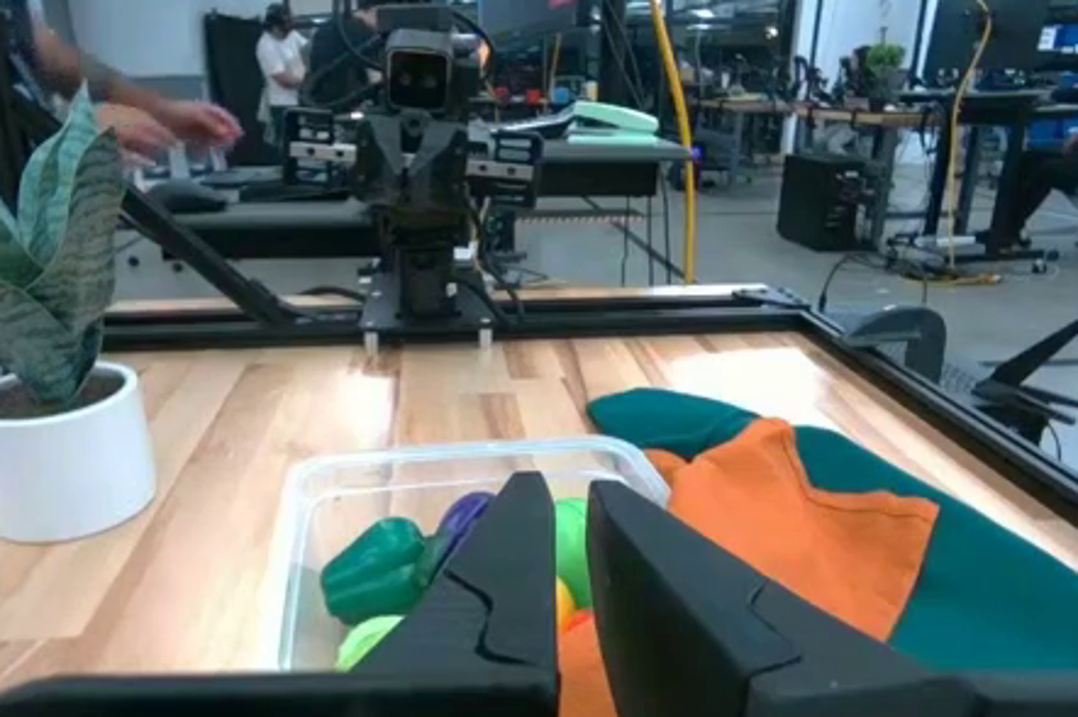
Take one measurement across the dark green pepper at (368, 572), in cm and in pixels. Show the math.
Actual size: about 4.3 cm
Endpoints: (323, 583), (416, 561)
Size in pixels = sqrt((416 - 323)^2 + (583 - 561)^2) = 96 px
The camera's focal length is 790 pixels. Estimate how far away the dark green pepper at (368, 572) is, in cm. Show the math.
Depth = focal length * actual size / size in pixels = 790 * 4.3 / 96 = 35.4 cm
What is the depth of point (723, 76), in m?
5.143
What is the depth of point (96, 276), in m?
0.406
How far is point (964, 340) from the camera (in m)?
3.472
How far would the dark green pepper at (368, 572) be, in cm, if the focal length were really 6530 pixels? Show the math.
Depth = focal length * actual size / size in pixels = 6530 * 4.3 / 96 = 292.5 cm
